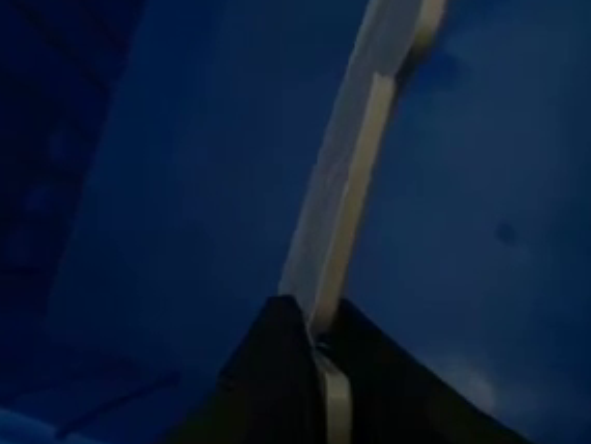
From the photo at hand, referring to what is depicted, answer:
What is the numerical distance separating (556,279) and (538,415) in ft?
0.236

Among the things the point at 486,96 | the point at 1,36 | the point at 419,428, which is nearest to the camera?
the point at 419,428

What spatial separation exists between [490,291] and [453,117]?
3.87 inches

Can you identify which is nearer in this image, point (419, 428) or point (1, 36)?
point (419, 428)

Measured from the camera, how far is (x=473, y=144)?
1.240ft

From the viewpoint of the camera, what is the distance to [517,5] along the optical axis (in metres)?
0.387

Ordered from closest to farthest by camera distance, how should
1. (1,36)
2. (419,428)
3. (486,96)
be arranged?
(419,428)
(1,36)
(486,96)

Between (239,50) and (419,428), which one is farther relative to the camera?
(239,50)

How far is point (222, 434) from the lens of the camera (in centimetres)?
6.3

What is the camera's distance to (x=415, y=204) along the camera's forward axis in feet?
1.234

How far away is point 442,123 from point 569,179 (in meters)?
0.074

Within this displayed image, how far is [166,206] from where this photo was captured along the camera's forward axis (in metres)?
0.378

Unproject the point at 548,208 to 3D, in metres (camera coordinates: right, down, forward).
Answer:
(0.136, -0.007, 0.370)

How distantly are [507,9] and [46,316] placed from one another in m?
0.315

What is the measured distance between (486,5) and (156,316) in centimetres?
25.7

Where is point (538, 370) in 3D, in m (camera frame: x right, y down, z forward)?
(0.126, 0.077, 0.359)

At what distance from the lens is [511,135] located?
14.84 inches

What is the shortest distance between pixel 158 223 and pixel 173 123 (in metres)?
0.058

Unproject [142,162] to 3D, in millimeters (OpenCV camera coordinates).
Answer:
(-89, -34, 383)

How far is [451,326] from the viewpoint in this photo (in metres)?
0.366

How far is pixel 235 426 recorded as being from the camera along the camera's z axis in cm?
6.4

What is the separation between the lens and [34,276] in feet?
1.179

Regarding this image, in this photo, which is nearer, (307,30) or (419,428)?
(419,428)
